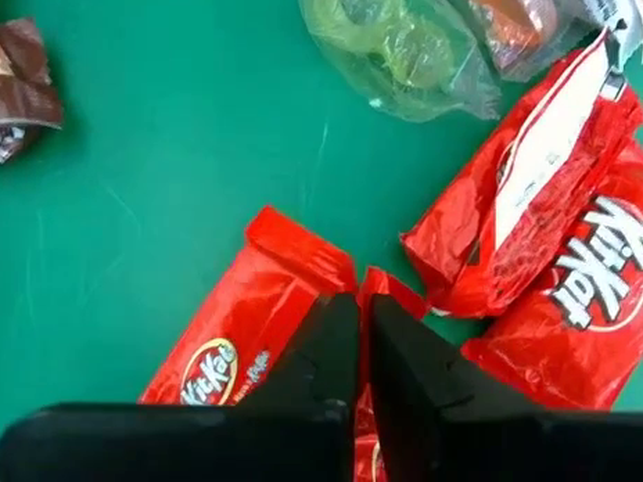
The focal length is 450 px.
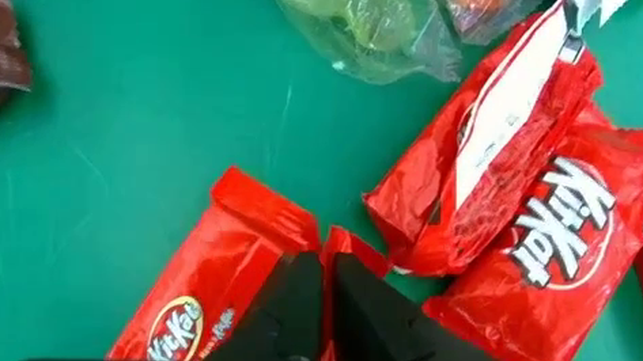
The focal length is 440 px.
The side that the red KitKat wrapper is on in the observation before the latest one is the right.
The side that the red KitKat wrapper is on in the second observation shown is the right.
